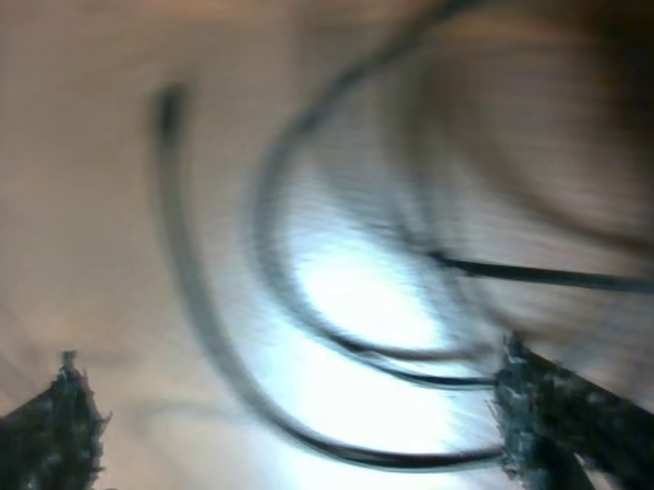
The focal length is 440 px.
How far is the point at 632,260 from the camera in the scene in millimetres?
145

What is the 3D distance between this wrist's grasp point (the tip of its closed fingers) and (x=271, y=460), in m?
0.144

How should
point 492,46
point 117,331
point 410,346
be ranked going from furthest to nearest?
point 117,331, point 410,346, point 492,46

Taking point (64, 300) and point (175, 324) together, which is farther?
point (64, 300)

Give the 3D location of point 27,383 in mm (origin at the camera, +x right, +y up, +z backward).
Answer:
(-201, -93, -277)

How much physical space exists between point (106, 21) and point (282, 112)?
9.5 cm

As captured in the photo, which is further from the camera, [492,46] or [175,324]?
[175,324]

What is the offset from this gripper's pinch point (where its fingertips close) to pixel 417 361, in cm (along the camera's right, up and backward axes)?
(4.5, -1.1, -8.3)

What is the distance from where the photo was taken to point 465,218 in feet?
0.519

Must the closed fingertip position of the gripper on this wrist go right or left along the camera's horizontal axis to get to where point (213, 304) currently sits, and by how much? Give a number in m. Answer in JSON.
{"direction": "left", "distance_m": 0.044}

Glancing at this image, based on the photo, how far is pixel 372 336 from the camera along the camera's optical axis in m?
0.181

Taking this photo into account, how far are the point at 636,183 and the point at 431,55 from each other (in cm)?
7.3

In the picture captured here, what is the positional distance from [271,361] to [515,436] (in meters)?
0.133

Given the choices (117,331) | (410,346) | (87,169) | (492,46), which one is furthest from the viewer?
(117,331)

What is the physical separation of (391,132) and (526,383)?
0.102 meters

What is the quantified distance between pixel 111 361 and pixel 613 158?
249mm

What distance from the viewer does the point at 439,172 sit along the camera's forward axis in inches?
6.19

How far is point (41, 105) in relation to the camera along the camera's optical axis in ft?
0.695

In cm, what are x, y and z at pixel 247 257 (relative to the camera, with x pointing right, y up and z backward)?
(-3.5, -0.6, -19.2)

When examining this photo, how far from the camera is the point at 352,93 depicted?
16.0cm

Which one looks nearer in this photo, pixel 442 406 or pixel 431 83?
pixel 431 83

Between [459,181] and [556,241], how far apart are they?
3.6cm

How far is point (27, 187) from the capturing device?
0.230 metres

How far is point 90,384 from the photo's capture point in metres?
0.253

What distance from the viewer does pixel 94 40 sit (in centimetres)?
19.1

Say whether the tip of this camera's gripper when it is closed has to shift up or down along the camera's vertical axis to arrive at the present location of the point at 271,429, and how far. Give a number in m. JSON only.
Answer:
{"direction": "down", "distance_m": 0.055}

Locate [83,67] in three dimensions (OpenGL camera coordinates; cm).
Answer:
(-11.5, 8.4, -19.7)
